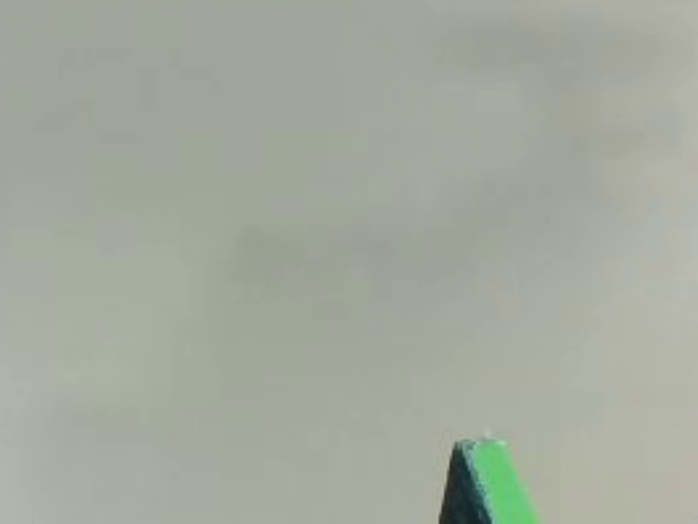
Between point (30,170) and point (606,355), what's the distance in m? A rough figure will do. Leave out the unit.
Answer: 0.24
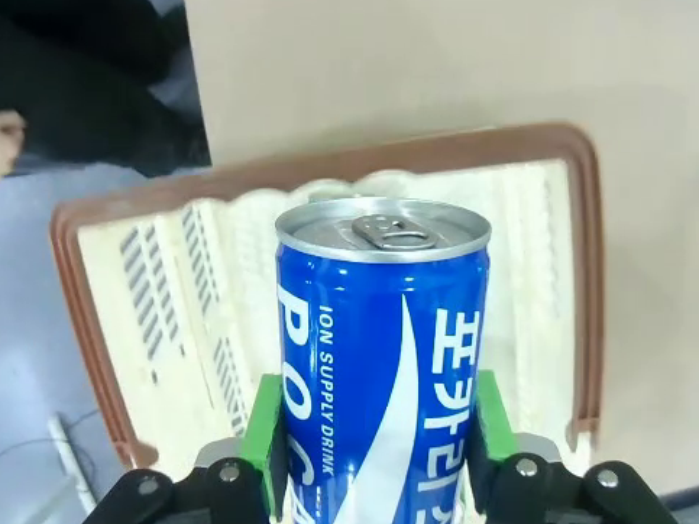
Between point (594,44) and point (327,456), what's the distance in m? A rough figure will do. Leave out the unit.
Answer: 0.38
